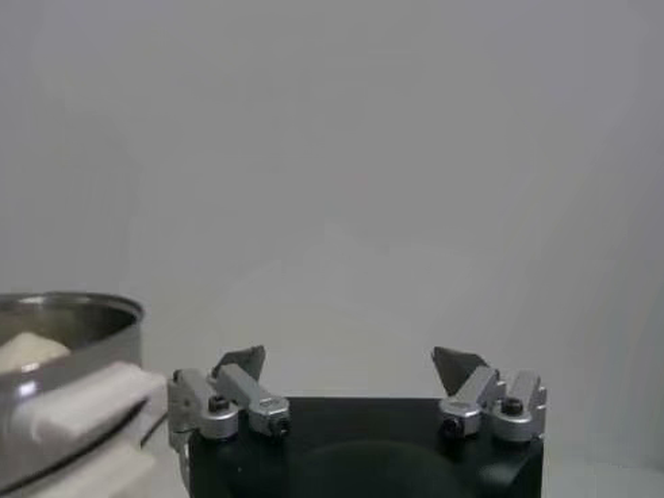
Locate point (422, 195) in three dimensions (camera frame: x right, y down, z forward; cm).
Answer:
(11.0, -6.4, 54.5)

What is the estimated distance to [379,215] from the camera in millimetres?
561

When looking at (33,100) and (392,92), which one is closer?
(392,92)

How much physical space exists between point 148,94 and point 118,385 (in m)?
0.460

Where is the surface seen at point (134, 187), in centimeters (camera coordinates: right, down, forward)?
(-28.4, -8.8, 64.2)

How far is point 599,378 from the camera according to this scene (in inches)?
20.62

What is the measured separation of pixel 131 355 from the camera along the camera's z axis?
341mm

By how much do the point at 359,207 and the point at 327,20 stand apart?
0.234 metres

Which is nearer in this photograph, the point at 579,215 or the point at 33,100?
the point at 579,215

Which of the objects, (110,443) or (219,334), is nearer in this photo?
(110,443)

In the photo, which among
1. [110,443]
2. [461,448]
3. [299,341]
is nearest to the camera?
[461,448]

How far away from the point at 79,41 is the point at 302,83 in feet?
1.133

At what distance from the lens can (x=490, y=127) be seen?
51.8 cm

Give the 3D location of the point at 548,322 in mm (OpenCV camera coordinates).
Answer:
(256, 87, 529)

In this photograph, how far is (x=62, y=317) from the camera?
1.551 feet

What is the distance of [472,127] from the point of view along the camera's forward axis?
522mm

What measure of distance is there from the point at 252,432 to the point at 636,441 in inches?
22.20

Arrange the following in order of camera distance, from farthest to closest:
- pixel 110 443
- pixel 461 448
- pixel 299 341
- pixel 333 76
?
pixel 299 341 → pixel 333 76 → pixel 110 443 → pixel 461 448

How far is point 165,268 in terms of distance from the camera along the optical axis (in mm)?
645

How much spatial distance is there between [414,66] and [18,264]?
0.671m

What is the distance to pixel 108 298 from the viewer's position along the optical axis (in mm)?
461

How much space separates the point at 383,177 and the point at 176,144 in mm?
291

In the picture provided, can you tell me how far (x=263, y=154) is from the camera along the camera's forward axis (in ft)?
1.934
